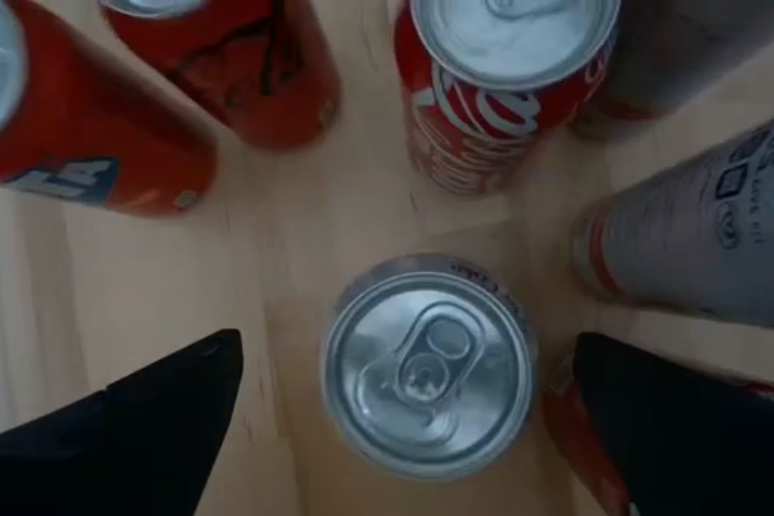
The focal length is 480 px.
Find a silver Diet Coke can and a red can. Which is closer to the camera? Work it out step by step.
Silver Diet Coke can: pixel (712, 243), depth ≈ 12.0 cm
Red can: pixel (42, 121), depth ≈ 15.3 cm
Compare the depths: 12.0 < 15.3
Closer: silver Diet Coke can
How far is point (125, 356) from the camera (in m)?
0.266
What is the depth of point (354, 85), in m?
0.253
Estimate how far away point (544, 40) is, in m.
0.115
